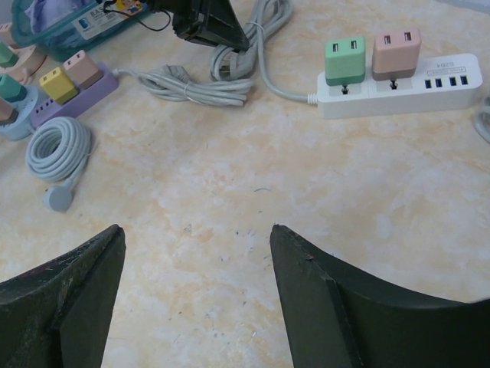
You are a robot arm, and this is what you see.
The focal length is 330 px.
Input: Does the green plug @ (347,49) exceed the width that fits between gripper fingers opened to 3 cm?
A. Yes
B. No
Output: A
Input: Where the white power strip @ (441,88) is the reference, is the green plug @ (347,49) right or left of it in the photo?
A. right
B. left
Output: B
